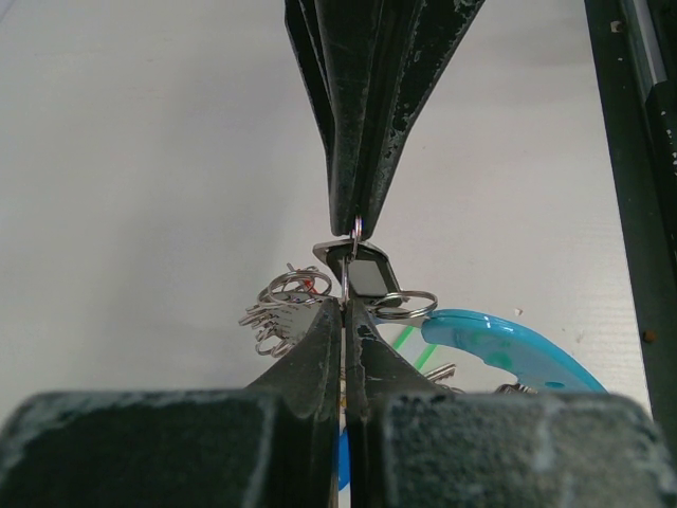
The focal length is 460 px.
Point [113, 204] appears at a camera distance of 41.2cm.
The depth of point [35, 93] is 51.6cm.
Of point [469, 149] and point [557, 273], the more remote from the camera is point [469, 149].
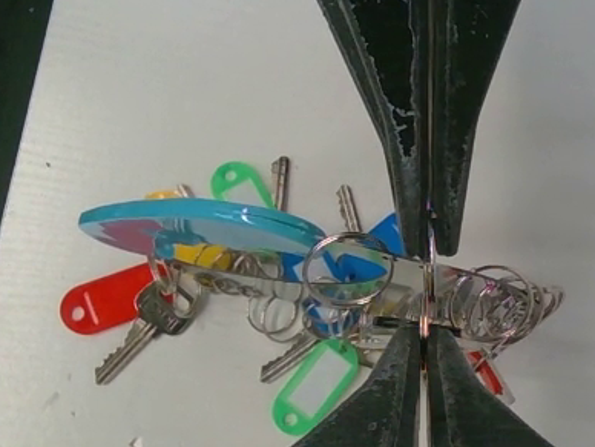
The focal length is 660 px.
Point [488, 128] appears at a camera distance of 34.4cm.
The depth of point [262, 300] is 30.9cm.
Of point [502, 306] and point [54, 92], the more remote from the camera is point [54, 92].
